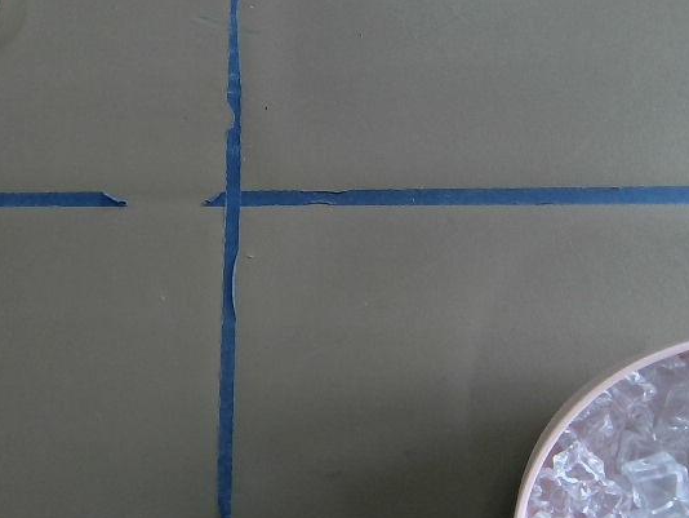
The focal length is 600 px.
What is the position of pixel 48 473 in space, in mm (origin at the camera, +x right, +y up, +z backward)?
(-199, -144, -399)

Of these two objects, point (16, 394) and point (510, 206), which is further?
point (16, 394)

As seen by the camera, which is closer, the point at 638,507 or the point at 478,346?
the point at 638,507

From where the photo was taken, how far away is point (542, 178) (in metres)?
0.354

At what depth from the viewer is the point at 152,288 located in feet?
1.277

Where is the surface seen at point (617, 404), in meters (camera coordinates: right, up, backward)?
(0.132, -0.070, -0.294)

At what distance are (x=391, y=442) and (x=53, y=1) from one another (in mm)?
370

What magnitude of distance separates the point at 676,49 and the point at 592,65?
0.046 m

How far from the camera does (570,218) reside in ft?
1.154

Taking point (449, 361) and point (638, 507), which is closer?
point (638, 507)

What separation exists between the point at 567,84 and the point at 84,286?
1.086ft

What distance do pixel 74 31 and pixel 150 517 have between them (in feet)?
1.078

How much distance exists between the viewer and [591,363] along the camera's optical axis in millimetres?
350

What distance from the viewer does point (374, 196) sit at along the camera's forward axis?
369mm

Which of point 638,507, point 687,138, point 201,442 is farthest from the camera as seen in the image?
point 201,442

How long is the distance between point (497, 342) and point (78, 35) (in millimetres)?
341

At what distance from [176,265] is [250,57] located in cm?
14.3

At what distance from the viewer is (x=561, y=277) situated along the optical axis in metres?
0.352

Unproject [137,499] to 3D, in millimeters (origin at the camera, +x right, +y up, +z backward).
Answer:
(-135, -157, -390)

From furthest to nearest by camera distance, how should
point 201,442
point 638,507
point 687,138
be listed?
point 201,442, point 687,138, point 638,507

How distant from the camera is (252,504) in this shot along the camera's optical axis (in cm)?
37.9

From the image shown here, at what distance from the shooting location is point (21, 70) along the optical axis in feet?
1.324

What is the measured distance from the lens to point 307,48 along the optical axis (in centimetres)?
37.5
